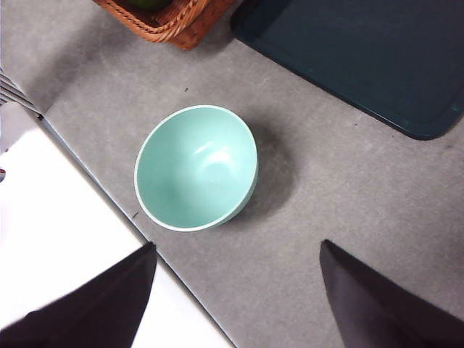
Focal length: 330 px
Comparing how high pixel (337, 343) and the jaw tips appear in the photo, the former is lower.
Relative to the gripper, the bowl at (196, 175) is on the left.
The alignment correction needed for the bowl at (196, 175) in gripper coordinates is 45 millimetres to the left and 57 millimetres down.
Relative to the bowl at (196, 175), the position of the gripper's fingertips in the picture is lower.
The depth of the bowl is 349 millimetres.
